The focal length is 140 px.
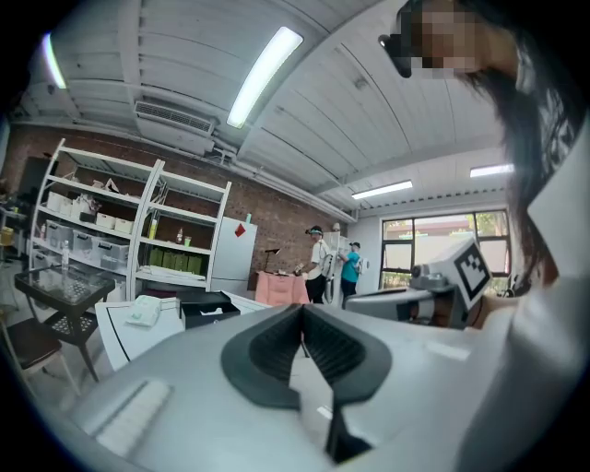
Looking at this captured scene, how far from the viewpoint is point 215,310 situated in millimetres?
558

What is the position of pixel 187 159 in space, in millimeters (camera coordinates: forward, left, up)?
(1934, 1958, 1380)

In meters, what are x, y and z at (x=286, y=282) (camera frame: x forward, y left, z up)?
(1.918, 0.151, -0.666)

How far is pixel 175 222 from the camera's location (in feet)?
5.999

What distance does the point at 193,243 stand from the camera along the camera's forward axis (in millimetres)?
1994

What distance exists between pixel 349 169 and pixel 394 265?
3.144 metres

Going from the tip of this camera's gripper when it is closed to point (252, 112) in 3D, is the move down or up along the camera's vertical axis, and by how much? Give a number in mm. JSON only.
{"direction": "up", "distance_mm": 1759}

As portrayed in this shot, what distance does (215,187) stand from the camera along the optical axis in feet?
5.558

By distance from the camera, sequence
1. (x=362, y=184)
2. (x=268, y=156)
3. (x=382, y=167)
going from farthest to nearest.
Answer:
1. (x=362, y=184)
2. (x=268, y=156)
3. (x=382, y=167)

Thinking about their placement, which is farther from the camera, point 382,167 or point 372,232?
point 372,232

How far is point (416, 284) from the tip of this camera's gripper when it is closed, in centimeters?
17.1

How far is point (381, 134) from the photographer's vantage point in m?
1.556

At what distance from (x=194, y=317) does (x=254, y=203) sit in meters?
2.573

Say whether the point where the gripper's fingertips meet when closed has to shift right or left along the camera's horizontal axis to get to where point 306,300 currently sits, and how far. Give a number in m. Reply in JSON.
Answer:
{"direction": "right", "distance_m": 0.122}

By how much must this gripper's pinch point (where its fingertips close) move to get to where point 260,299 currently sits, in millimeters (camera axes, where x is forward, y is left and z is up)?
(1472, 451, -719)

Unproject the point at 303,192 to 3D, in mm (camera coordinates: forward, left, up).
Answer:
(2958, -150, 953)

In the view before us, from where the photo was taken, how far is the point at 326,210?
148.06 inches

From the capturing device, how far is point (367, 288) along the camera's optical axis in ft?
12.767

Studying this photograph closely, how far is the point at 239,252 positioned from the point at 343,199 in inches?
122.86

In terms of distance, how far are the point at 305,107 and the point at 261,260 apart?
104.78 inches

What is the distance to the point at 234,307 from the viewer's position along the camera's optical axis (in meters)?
0.596

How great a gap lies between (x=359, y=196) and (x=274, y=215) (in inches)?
74.03

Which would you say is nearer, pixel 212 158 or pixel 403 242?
pixel 212 158

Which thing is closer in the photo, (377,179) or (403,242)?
(377,179)

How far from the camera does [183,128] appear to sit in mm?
1414

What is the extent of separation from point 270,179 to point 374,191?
2040mm

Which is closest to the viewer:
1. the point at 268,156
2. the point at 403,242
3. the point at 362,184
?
the point at 268,156
